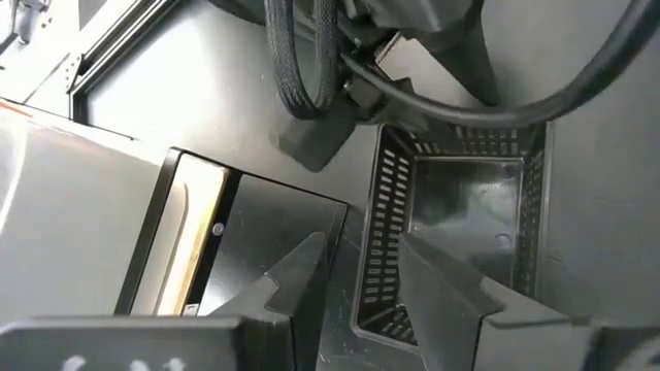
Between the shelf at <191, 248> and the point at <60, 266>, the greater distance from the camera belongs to the shelf at <191, 248>.
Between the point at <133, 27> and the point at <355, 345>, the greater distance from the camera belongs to the point at <133, 27>.
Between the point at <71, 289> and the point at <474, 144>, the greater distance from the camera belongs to the point at <474, 144>.
